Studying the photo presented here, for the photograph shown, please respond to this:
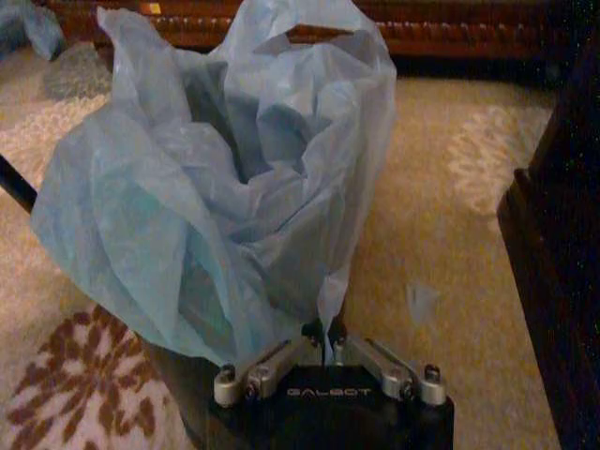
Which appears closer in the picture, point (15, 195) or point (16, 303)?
point (15, 195)

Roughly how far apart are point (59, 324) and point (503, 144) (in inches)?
33.39

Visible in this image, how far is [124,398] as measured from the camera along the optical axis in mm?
379

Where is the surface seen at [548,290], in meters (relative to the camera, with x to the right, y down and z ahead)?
(0.316, 0.056, 0.389)

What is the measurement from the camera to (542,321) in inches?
15.54

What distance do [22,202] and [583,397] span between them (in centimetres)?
67.0

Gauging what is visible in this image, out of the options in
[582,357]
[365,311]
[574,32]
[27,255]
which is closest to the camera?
[582,357]

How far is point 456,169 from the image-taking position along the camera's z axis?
61.5 cm

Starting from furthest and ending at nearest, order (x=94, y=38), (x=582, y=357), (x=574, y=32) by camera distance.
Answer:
(x=94, y=38) > (x=574, y=32) > (x=582, y=357)

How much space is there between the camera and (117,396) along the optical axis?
15.00 inches

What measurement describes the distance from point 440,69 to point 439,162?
325 mm

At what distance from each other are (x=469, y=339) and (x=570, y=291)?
12.3 cm

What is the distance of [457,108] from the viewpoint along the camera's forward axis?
73.8 centimetres

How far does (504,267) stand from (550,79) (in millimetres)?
571

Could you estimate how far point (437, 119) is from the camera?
71.6 cm

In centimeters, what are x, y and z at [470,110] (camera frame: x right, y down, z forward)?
(40.2, -22.0, 72.9)

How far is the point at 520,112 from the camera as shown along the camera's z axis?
28.19 inches

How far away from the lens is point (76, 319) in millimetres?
444

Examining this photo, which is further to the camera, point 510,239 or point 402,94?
point 402,94

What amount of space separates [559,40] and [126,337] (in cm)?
95.1

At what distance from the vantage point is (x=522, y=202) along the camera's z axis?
1.535ft

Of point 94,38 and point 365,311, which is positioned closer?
point 365,311

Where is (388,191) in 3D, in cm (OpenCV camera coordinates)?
(16.5, -5.9, 58.9)
